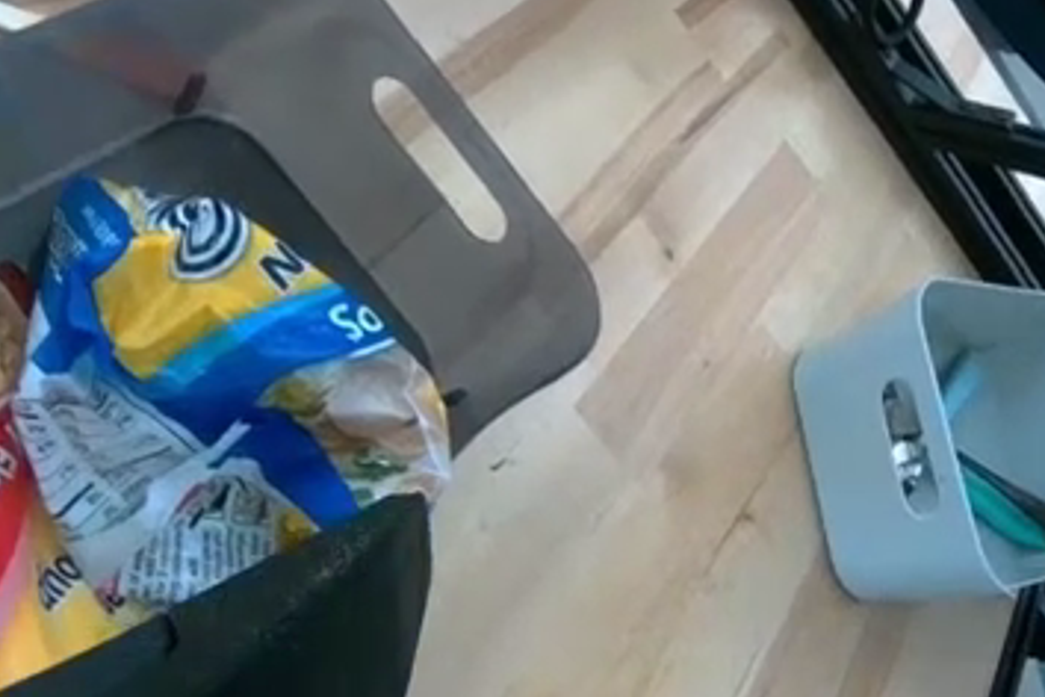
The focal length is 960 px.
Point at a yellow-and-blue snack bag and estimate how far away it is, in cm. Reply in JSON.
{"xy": [228, 403], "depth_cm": 18.7}
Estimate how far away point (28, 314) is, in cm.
22.5
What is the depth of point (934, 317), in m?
0.481
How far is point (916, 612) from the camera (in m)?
0.473
